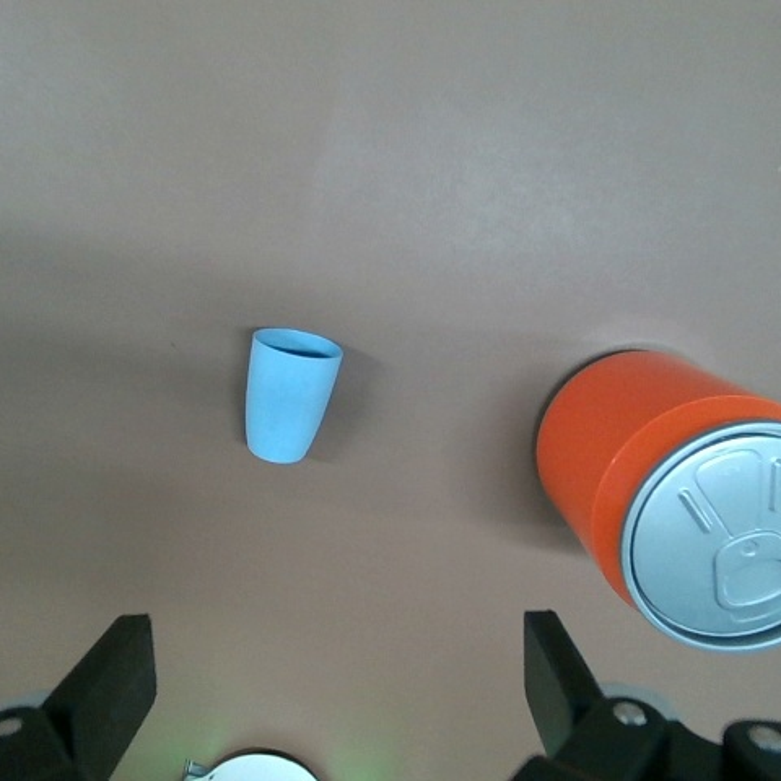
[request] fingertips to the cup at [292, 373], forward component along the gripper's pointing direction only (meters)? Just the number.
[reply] 0.365
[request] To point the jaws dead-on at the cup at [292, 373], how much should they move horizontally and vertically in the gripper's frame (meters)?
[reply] left: 0.060 / up: 0.034
